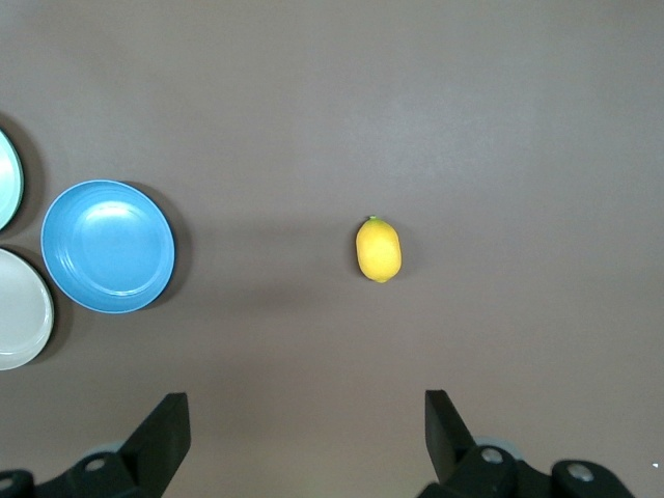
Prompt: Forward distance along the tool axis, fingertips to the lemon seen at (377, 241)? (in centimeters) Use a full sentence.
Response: In the gripper's forward direction, the gap from the tips to the lemon seen at (377, 241) measures 38.1 cm.

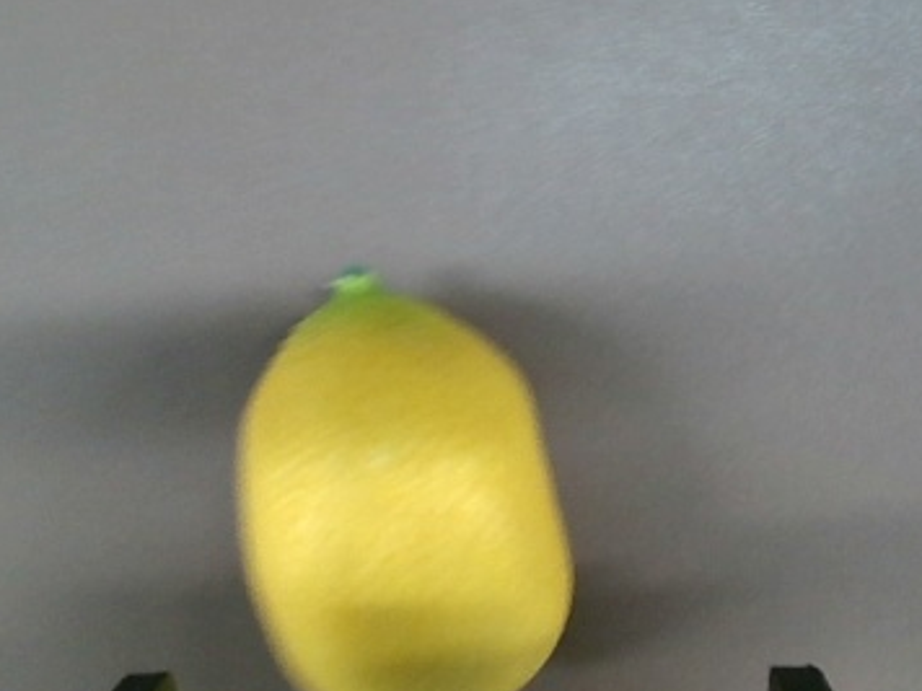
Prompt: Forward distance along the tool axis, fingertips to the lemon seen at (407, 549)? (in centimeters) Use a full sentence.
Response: In the gripper's forward direction, the gap from the tips to the lemon seen at (407, 549) measures 1.7 cm.

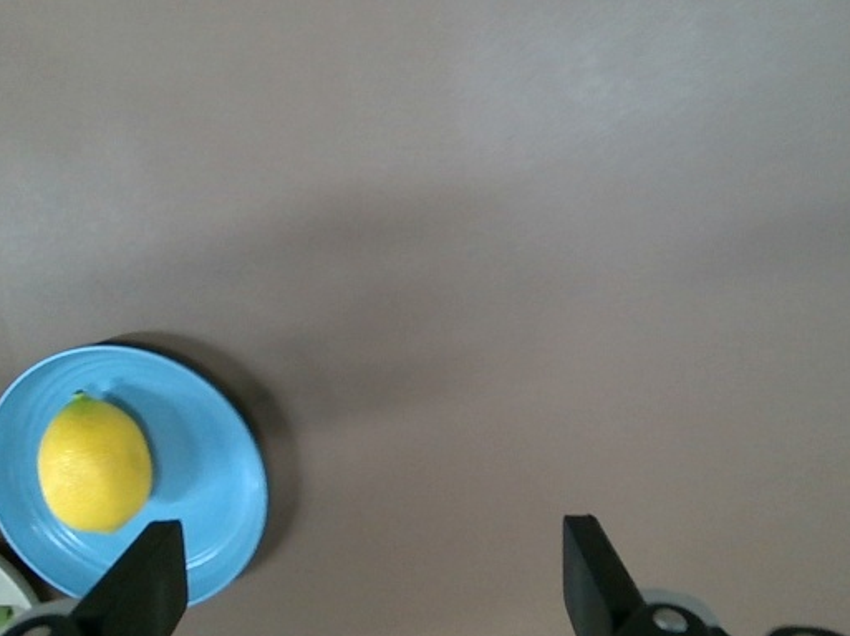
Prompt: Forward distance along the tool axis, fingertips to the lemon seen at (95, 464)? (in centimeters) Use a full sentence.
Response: In the gripper's forward direction, the gap from the tips to the lemon seen at (95, 464) measures 22.7 cm.

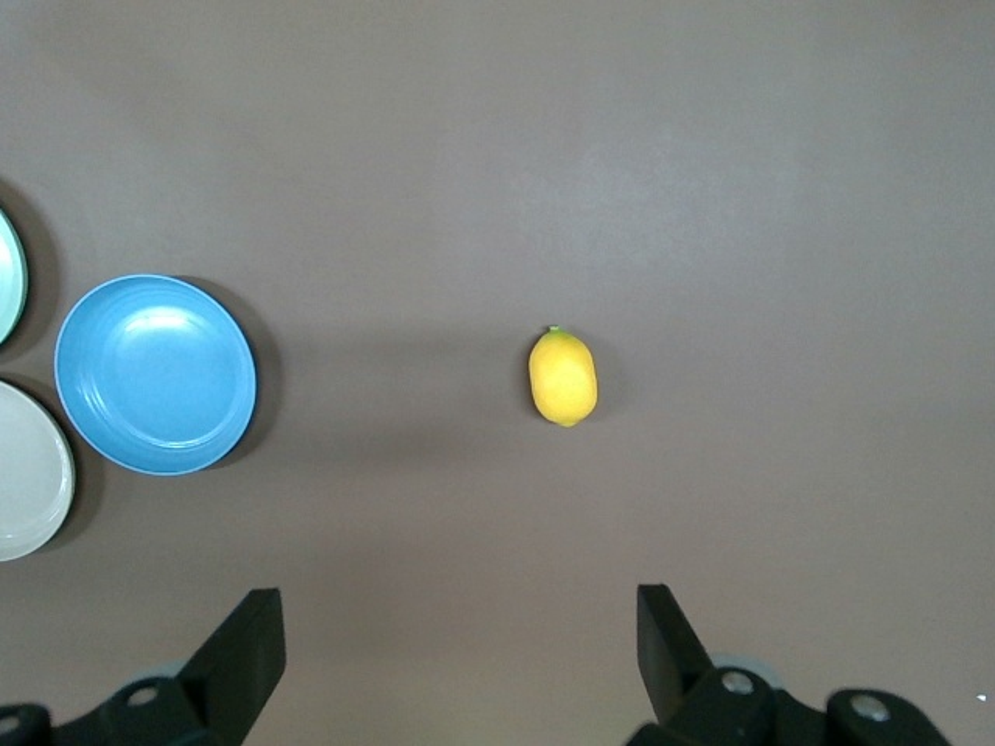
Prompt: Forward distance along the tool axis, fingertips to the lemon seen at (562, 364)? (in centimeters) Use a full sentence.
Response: In the gripper's forward direction, the gap from the tips to the lemon seen at (562, 364) measures 37.8 cm.

